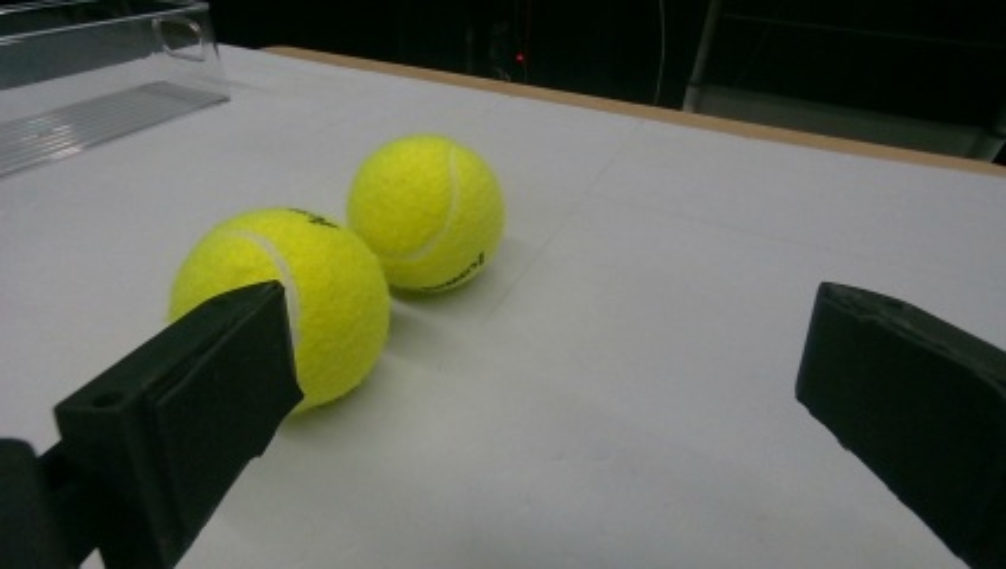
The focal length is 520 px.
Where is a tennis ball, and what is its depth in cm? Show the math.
Pixel: (283, 245)
Endpoints: (206, 234), (373, 359)
Size in pixels = √((373 - 206)² + (359 - 234)²) = 209 px
True size ≈ 6.2 cm
Distance from the camera = focal length · true size / size in pixels = 520 · 6.2 / 209 = 15.4 cm
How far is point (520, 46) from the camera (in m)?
1.75
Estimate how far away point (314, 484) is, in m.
0.16
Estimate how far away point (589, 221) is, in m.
0.28
